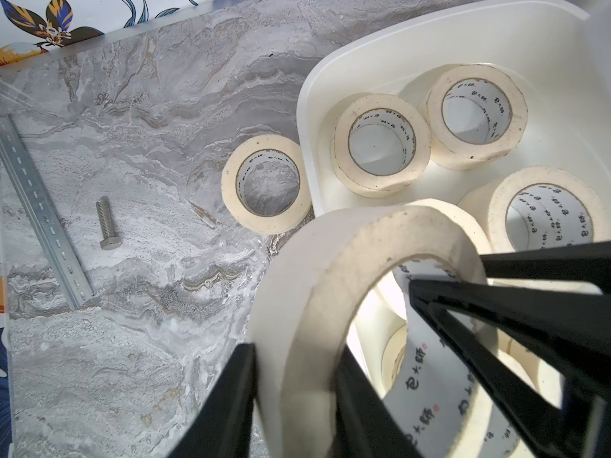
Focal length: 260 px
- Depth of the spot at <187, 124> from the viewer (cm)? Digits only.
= 35.5
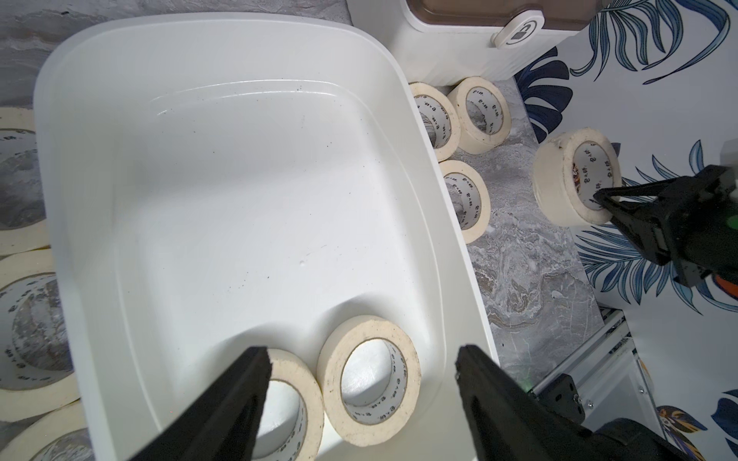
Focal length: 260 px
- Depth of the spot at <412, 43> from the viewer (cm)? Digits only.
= 30.4
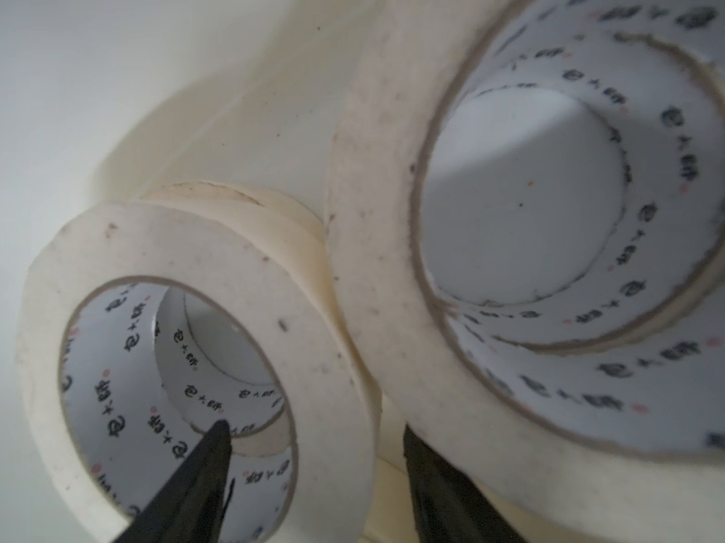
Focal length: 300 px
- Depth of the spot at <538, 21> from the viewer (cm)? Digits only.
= 7.1
